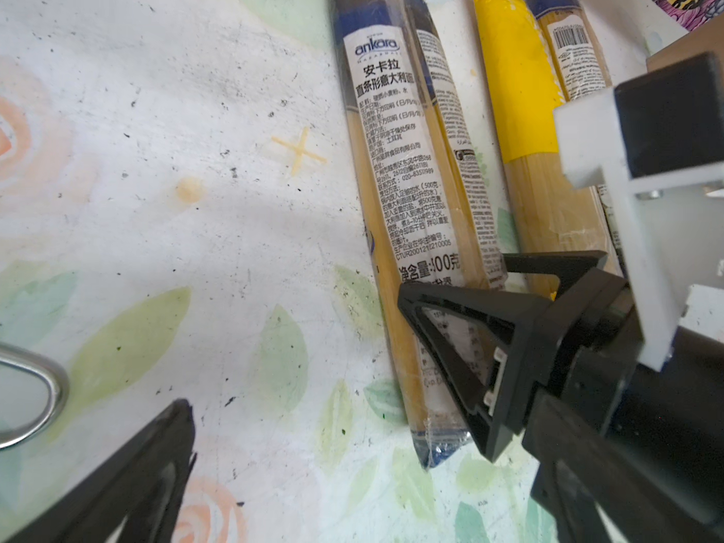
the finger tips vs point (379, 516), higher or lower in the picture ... higher
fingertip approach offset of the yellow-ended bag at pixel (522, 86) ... 23 centimetres
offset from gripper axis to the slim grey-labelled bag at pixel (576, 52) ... right by 20 centimetres and up by 8 centimetres
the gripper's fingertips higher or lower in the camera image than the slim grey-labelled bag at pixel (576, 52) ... lower
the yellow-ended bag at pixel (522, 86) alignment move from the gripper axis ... right by 13 centimetres and up by 6 centimetres
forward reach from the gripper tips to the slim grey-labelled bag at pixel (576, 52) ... 29 centimetres
